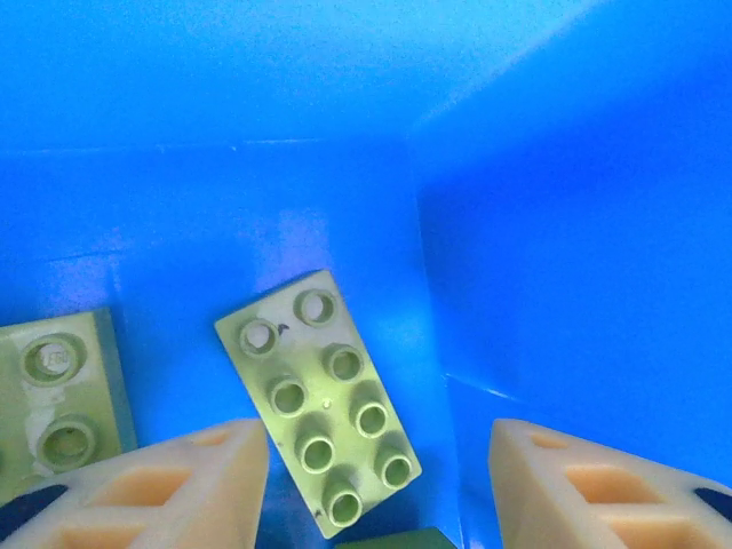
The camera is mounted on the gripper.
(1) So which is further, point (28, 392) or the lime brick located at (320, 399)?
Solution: the lime brick located at (320, 399)
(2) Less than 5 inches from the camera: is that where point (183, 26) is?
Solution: yes
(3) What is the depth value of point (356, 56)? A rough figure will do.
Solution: around 3 inches
